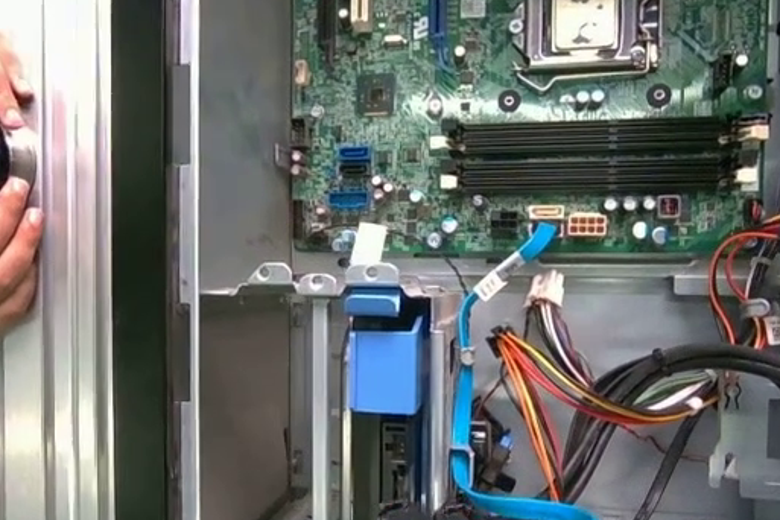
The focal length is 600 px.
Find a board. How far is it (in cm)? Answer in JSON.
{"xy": [380, 98], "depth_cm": 33.4}
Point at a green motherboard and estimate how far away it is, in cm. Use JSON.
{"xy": [496, 82], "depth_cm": 32.2}
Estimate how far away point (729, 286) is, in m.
0.30
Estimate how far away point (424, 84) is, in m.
0.33
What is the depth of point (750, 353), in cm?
24.1
